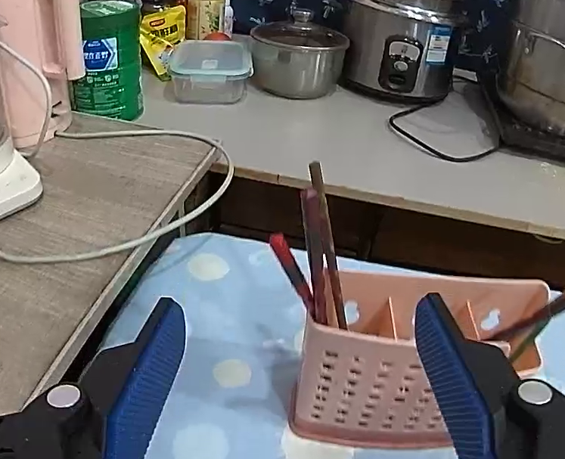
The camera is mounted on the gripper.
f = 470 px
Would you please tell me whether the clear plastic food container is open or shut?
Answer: Shut, with its lid on.
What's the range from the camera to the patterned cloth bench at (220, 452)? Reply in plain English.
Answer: Maybe 34.8 cm.
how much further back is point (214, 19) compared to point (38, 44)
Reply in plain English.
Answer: 42.0 cm.
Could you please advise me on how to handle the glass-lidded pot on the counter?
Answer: Please keep it level and steady the lid as you lift it, so that the lid doesn't slide off.
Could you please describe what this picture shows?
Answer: It shows a kitchen area seen from between two gripper fingers, with a pink holder containing a few chopsticks on a blue polka-dot cloth, and pots, a cooker, a green can and other containers on the counters around it.
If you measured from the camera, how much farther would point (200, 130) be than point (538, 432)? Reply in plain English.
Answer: That's about 64.3 cm.
